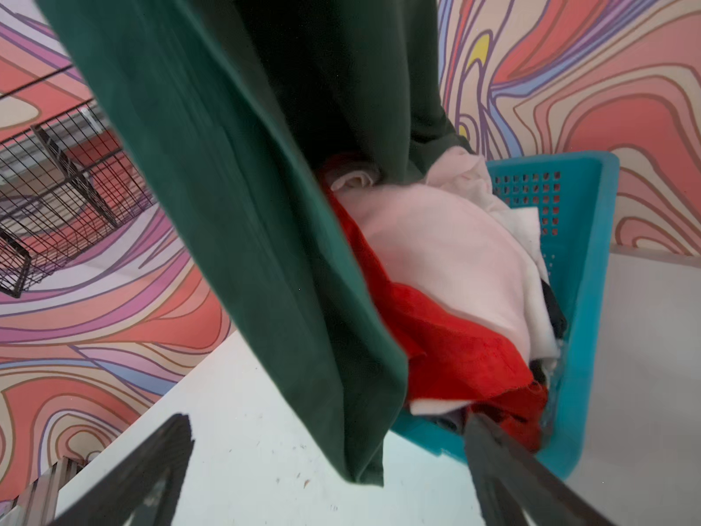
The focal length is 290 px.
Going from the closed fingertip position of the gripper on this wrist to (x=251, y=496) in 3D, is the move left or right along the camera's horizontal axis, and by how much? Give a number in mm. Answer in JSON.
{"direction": "left", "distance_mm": 96}

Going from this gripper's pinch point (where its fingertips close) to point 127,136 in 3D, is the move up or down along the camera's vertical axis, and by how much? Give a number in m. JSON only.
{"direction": "up", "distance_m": 0.077}

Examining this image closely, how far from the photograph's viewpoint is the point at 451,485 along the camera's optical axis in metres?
0.259

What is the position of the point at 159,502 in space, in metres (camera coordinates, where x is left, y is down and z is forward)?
(0.051, 0.060, 0.075)

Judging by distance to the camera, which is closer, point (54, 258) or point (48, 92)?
point (48, 92)

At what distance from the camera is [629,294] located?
33.5 centimetres

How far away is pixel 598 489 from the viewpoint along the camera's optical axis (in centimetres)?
23.1

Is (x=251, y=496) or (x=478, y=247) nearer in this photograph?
(x=478, y=247)

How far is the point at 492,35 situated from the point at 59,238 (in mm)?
626

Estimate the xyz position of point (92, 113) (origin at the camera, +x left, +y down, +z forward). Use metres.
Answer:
(0.352, -0.191, 0.368)

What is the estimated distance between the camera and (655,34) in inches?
11.42

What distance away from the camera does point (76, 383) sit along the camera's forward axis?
44.6 centimetres

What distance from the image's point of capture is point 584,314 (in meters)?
0.219

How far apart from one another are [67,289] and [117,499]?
52.2 centimetres

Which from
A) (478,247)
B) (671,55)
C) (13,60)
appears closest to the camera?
(478,247)

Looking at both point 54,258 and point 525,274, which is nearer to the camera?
point 525,274

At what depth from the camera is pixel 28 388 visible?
40.9 centimetres

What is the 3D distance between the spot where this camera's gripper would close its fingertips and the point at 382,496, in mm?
230

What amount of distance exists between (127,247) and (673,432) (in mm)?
650

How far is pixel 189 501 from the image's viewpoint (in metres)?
0.324

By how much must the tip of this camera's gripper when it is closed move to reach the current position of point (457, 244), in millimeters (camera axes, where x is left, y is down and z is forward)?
(-75, -61, 95)

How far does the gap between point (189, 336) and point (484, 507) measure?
1.909ft

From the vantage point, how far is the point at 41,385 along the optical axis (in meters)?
0.418

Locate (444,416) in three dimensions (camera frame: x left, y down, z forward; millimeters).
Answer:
(-58, 91, 193)

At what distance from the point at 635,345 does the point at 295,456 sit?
0.347 m

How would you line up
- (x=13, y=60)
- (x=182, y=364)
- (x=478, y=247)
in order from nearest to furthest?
(x=478, y=247) → (x=13, y=60) → (x=182, y=364)
